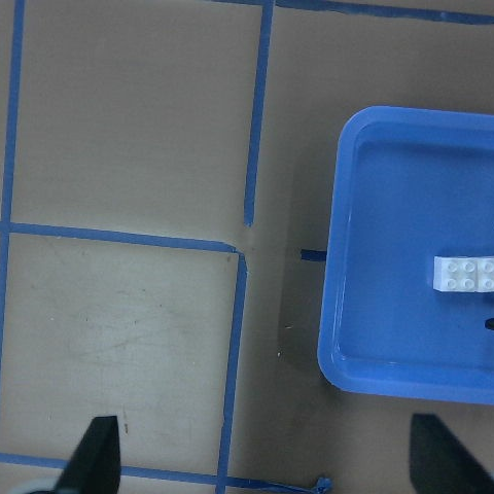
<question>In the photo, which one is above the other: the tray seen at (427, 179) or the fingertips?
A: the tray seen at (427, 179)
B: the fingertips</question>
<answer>A</answer>
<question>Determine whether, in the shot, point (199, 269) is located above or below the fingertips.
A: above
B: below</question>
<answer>A</answer>
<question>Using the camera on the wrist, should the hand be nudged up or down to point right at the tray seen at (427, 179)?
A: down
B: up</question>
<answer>B</answer>
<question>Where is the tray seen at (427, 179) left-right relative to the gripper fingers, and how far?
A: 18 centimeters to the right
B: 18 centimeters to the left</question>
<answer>A</answer>
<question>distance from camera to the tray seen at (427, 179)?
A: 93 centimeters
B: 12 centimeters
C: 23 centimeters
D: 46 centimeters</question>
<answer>D</answer>
